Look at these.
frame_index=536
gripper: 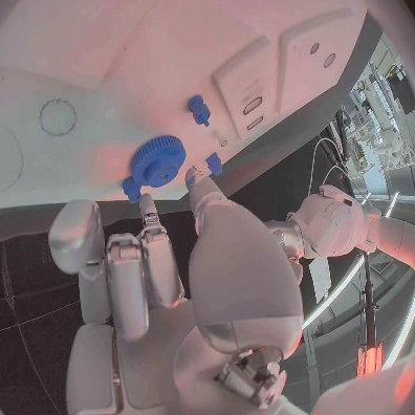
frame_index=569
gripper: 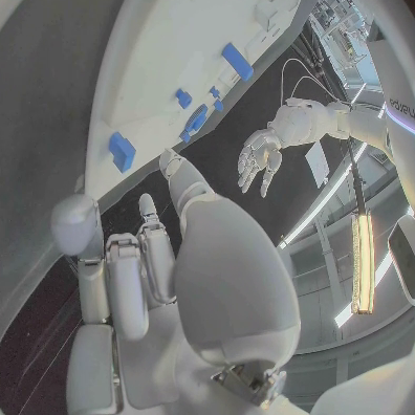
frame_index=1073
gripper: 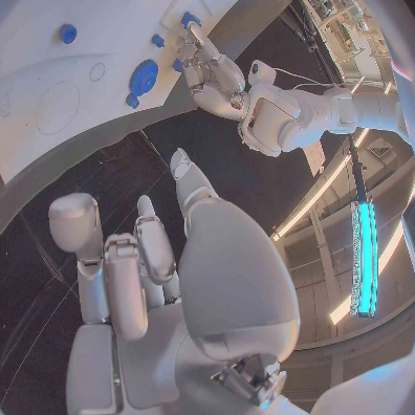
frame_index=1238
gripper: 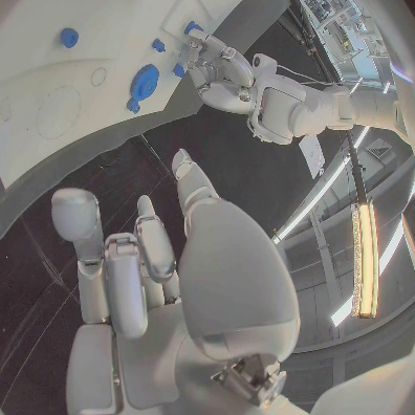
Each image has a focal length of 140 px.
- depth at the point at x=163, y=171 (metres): 0.962
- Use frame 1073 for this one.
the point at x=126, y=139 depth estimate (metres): 0.807
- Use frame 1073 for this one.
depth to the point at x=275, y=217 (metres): 1.164
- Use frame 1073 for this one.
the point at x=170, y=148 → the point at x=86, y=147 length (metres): 0.817
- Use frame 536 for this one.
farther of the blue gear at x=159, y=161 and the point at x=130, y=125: blue gear at x=159, y=161
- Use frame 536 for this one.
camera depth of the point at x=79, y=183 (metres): 0.099
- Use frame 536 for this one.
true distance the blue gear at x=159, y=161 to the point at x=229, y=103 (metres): 0.080
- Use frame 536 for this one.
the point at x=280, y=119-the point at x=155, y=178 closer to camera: point at x=155, y=178
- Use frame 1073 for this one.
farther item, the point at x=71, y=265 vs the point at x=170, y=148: point at x=170, y=148
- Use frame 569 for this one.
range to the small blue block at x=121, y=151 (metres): 0.094
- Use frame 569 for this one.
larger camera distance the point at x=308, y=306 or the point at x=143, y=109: point at x=308, y=306
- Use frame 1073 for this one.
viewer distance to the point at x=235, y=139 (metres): 0.989
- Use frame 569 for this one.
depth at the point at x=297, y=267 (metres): 2.428
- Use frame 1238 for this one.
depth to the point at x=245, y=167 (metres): 1.044
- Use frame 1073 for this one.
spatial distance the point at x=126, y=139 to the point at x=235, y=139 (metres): 0.760
